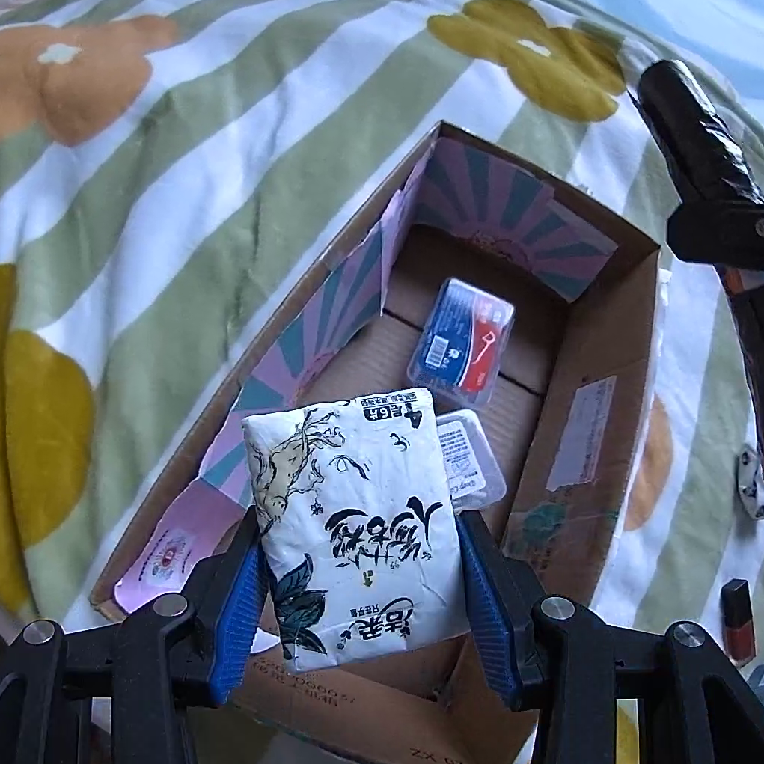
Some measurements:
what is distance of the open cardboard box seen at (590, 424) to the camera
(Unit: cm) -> about 23.0 centimeters
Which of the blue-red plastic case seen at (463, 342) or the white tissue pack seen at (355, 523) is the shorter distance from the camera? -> the white tissue pack
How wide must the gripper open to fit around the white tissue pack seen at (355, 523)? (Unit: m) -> about 0.045 meters
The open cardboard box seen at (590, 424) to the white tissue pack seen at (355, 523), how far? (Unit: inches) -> about 7.2 inches
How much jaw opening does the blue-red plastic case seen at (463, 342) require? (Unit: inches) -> about 2.1 inches
